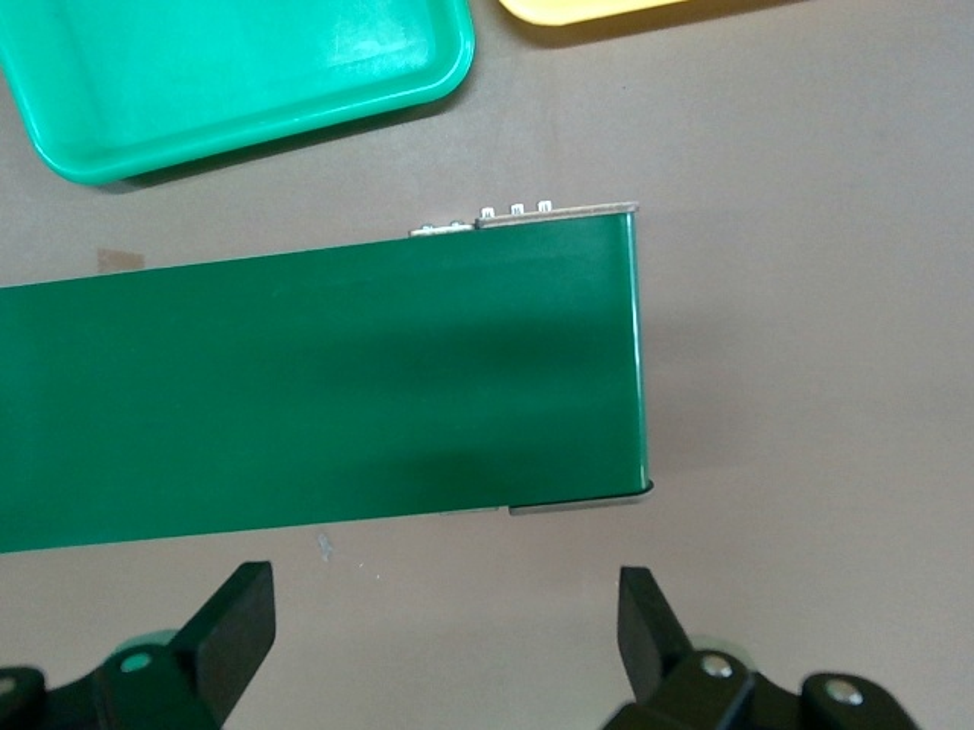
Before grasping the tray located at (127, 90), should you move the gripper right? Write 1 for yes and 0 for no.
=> 0
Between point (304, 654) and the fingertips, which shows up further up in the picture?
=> the fingertips
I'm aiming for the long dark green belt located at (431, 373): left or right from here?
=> left
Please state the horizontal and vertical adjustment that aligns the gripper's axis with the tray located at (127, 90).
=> left: 19.9 cm, up: 20.0 cm
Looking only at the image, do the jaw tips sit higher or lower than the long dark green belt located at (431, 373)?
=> lower
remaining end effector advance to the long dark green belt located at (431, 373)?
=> ~14.9 cm
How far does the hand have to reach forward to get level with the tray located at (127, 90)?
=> ~20.3 cm
